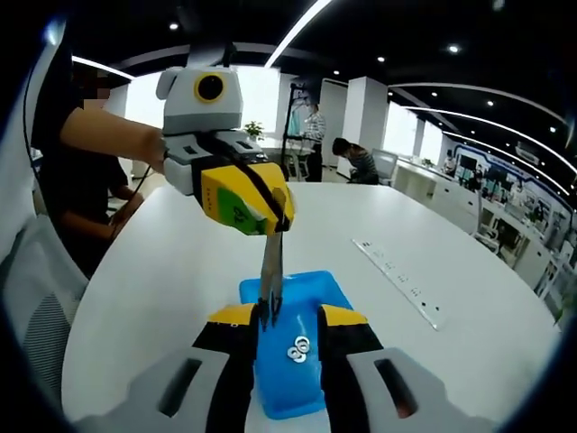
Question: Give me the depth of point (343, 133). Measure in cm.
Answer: Close to 402.7 cm.

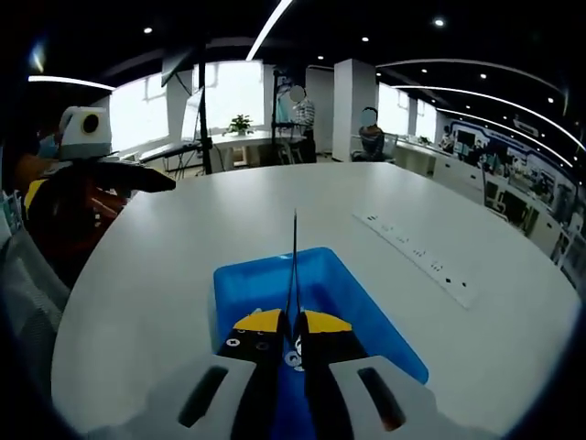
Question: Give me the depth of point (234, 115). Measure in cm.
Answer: Close to 349.2 cm.

